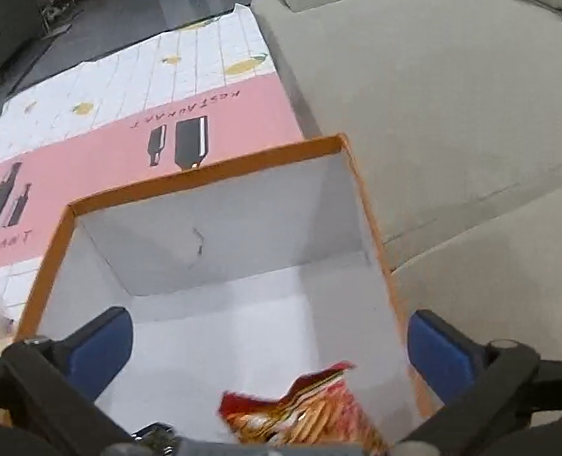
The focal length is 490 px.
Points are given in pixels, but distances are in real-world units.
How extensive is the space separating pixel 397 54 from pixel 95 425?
2.185 feet

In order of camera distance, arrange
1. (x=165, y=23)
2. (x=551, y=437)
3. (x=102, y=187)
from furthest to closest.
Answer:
1. (x=165, y=23)
2. (x=102, y=187)
3. (x=551, y=437)

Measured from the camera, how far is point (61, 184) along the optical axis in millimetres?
609

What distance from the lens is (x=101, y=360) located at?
0.362 feet

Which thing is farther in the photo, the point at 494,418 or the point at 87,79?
the point at 87,79

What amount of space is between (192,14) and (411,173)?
2.65m

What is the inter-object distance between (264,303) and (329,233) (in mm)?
73

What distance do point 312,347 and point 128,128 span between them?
1.588ft

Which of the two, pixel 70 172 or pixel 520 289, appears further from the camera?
pixel 70 172

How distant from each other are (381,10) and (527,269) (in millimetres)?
618

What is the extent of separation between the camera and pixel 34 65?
2.87m

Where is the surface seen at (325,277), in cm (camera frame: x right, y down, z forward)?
(3.4, 3.8, 37.2)

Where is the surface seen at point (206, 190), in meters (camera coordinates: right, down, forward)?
(-0.051, -0.026, 0.334)

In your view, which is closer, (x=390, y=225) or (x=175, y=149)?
(x=390, y=225)

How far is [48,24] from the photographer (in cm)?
372.2

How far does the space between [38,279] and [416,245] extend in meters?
0.28

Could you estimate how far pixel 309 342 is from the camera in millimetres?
337

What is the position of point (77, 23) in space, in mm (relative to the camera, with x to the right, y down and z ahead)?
(-1647, -1633, 3471)

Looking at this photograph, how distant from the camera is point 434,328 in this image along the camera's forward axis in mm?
112

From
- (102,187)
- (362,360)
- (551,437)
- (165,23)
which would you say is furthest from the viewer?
(165,23)

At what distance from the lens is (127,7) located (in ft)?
11.08

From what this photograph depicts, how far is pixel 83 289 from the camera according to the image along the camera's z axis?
337mm

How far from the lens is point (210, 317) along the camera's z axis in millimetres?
375
